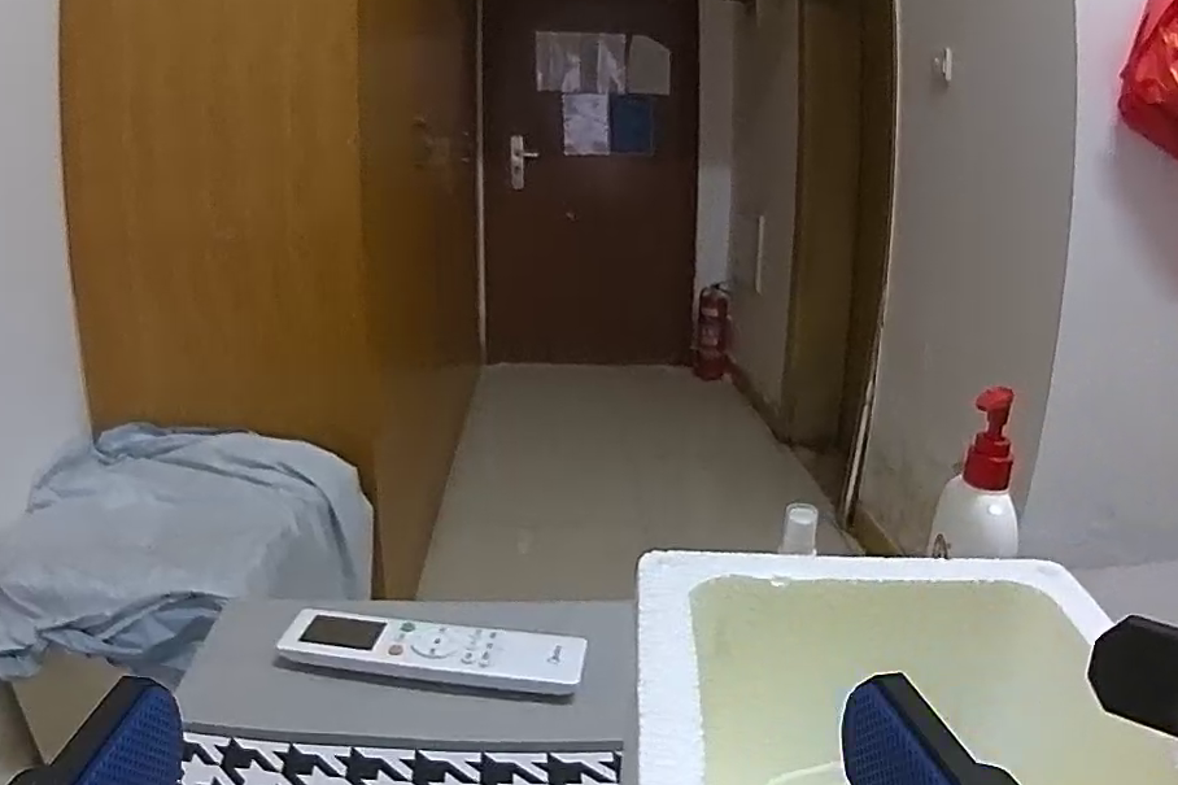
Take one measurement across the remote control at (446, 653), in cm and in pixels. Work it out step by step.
Physical size ~ 19.0 cm
Opposite edges: (283, 635), (581, 669)
Size in the image = sqrt((581 - 283)**2 + (669 - 635)**2) = 300 px
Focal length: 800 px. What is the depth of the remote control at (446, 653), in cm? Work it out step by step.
Depth = focal length * physical size / size in the image = 800 * 19.0 / 300 = 50.7 cm
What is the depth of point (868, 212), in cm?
221.2
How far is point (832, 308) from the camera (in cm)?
269.4
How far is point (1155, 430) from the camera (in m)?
1.247
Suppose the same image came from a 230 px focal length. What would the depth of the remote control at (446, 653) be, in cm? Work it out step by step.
Depth = focal length * physical size / size in the image = 230 * 19.0 / 300 = 14.6 cm
